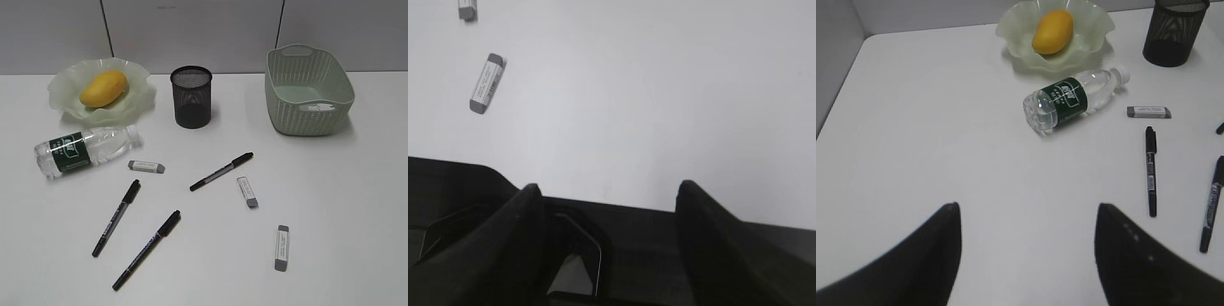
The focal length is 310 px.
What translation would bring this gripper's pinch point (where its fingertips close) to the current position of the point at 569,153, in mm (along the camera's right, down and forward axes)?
(-46, -12, 217)

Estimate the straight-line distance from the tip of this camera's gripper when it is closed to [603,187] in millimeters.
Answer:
213

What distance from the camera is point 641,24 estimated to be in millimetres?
350

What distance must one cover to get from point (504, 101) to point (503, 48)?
0.198 ft

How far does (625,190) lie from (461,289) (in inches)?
10.85

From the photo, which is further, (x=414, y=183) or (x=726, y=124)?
(x=414, y=183)

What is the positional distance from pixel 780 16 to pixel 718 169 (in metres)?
0.18

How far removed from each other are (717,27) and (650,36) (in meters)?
0.07

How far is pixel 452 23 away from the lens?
0.36 meters

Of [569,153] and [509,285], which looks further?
[569,153]

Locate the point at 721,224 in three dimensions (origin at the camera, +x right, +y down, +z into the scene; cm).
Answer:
(3.0, 2.3, 8.7)

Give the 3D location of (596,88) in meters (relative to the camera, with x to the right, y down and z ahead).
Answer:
(-0.019, -0.058, 0.345)

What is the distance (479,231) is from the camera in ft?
0.28

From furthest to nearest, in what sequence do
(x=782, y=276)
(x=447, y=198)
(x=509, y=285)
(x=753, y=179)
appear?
1. (x=447, y=198)
2. (x=753, y=179)
3. (x=509, y=285)
4. (x=782, y=276)

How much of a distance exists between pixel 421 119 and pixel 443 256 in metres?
0.33

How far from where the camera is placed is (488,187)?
1.162ft

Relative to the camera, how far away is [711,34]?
346 mm

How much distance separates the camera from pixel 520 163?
33.9cm

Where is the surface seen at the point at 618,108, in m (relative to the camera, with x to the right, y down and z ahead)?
(0.005, -0.035, 0.341)

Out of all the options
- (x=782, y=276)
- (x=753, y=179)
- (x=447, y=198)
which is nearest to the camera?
(x=782, y=276)

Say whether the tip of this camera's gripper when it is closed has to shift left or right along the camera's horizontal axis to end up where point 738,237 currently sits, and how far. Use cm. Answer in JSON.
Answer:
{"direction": "right", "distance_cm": 3.3}

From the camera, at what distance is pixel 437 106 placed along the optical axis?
0.35m

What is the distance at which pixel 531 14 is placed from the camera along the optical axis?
1.168 ft

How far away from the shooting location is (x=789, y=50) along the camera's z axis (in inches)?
13.42

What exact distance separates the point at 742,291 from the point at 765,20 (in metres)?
0.35

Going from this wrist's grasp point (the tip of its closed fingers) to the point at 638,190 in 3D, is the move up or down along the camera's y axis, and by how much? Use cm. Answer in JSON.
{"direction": "down", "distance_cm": 2.7}

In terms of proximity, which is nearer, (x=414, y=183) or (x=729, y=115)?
(x=729, y=115)
